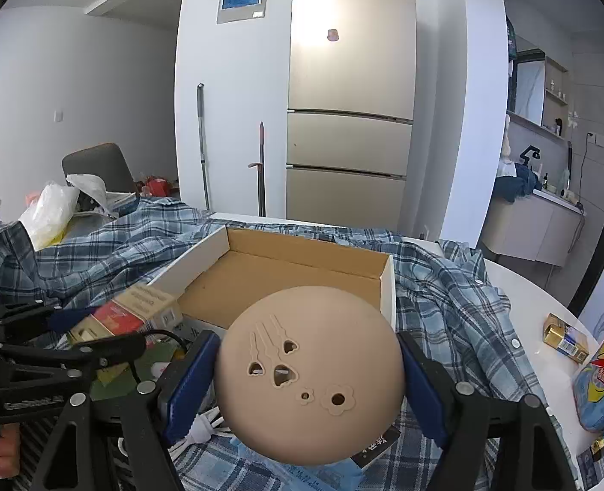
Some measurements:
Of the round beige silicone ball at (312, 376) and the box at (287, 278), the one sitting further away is the box.
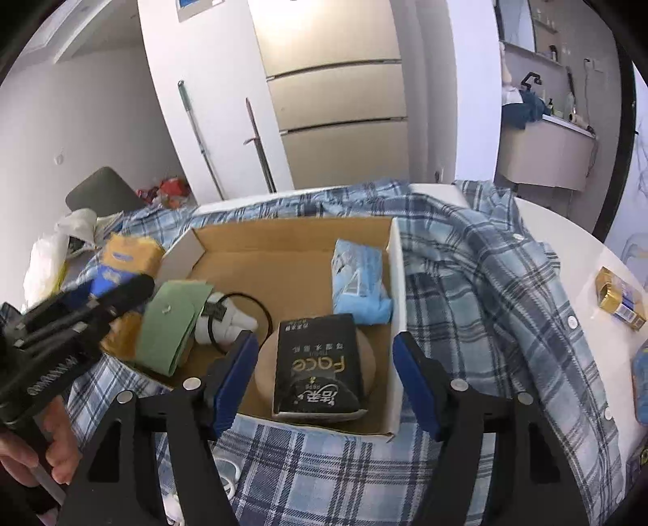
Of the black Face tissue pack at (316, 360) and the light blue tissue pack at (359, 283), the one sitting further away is the light blue tissue pack.
